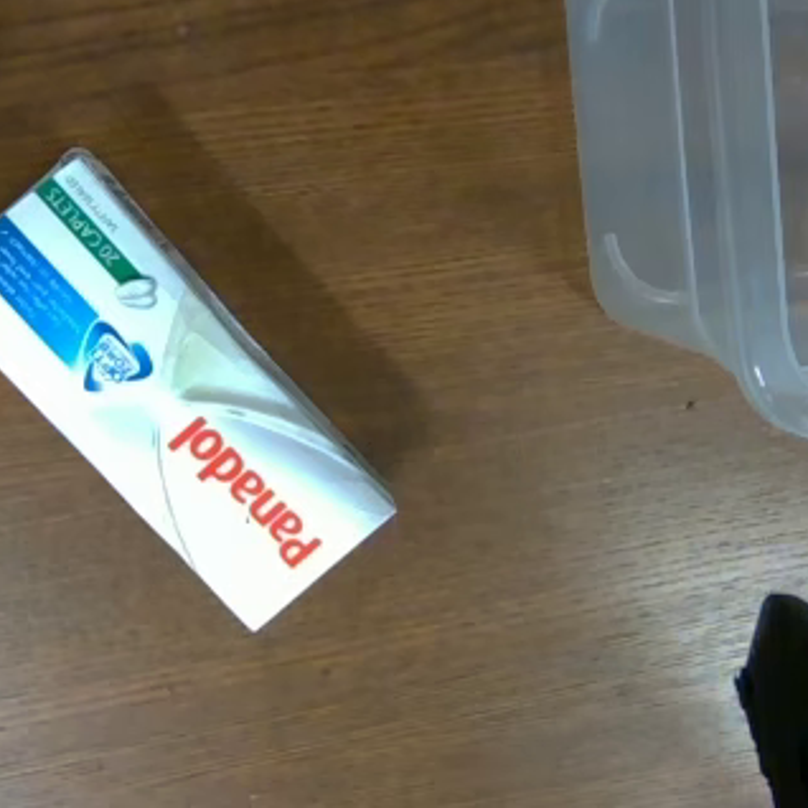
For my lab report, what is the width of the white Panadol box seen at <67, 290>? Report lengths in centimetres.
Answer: Approximately 5.0 centimetres.
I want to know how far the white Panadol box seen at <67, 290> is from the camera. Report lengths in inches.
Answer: Approximately 7.7 inches.
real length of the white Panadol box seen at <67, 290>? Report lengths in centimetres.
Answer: Approximately 11.9 centimetres.
